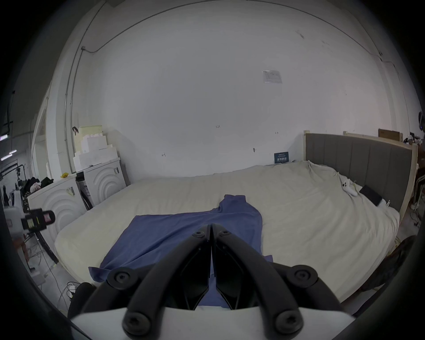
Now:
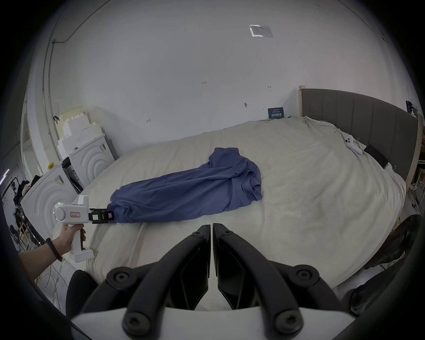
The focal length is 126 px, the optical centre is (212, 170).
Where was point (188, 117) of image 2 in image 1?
[200, 157]
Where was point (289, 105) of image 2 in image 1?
[294, 149]
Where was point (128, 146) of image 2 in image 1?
[141, 174]
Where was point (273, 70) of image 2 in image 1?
[281, 116]
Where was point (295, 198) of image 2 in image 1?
[289, 242]
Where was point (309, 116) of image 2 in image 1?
[312, 160]
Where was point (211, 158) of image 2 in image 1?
[221, 204]
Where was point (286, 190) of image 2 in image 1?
[282, 235]
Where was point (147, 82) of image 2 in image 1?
[166, 119]
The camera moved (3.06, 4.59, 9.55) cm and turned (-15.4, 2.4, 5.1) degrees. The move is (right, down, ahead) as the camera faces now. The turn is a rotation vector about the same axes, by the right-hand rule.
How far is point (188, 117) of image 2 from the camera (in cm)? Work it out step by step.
Same point in image 1: (200, 157)
Lens distortion: small
With the camera's turn undone = (200, 157) rotated by (15.4, -2.4, -5.1) degrees = (191, 122)
Parallax in y = 122 − 117 = 5 px, too small to triangulate
Depth by eye ≈ 114.4 cm
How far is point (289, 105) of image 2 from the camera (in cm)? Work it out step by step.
Same point in image 1: (294, 149)
Lens distortion: too large to triangulate
Depth by eye ≈ 103.5 cm
